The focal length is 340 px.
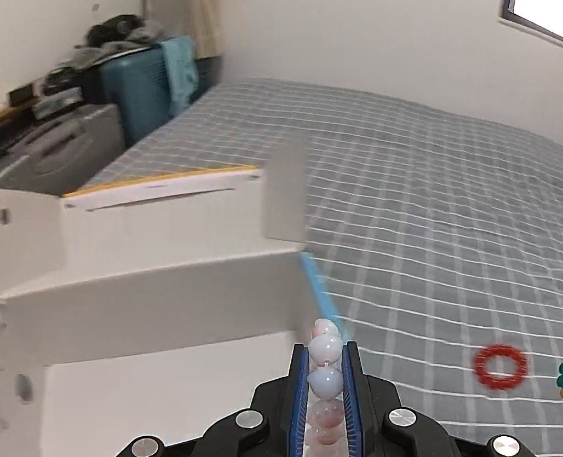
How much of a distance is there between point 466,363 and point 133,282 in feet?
1.201

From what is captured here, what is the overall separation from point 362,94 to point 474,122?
1.240ft

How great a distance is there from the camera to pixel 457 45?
0.878 m

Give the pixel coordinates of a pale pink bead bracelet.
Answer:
[325, 393]

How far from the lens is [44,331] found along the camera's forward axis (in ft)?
0.936

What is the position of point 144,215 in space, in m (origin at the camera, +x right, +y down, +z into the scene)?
(-0.212, -0.025, 0.490)

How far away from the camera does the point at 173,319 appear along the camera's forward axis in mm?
320

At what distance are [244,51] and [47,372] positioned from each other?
1.178 m

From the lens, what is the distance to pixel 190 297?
30.9 centimetres

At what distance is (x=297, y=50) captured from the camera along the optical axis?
1081mm

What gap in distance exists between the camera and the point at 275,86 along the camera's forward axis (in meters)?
1.103

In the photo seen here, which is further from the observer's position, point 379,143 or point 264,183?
point 379,143

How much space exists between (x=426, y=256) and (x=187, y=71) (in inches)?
37.01

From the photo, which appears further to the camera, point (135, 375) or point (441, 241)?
point (441, 241)

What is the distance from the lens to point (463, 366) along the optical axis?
321 mm

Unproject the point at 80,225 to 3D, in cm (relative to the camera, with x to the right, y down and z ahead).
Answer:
(-31.9, -1.5, 46.8)

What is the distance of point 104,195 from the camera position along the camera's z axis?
18.68 inches

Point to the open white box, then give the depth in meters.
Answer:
(151, 409), 0.286 meters

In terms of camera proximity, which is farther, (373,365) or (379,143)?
(379,143)
